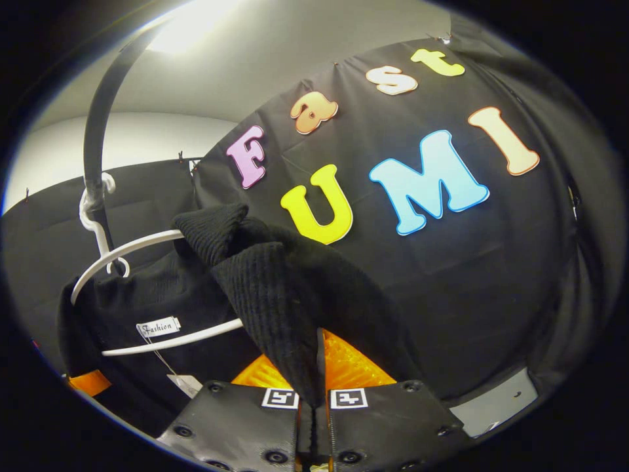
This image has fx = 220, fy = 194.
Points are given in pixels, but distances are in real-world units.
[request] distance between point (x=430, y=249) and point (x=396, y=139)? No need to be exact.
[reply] 45 centimetres.
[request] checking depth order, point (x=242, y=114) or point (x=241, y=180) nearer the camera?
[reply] Point (x=241, y=180).
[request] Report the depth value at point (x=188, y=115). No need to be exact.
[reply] 201 centimetres.
